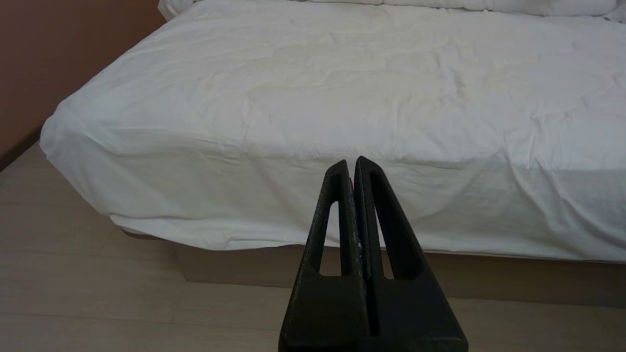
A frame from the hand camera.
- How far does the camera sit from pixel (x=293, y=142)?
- 64.9 centimeters
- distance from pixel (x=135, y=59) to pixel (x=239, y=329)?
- 72.1 centimeters
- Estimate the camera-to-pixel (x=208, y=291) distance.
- 100.5 centimeters
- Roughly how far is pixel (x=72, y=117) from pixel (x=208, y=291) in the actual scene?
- 57.7 centimeters
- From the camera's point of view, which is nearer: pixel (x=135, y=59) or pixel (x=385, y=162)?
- Pixel (x=385, y=162)
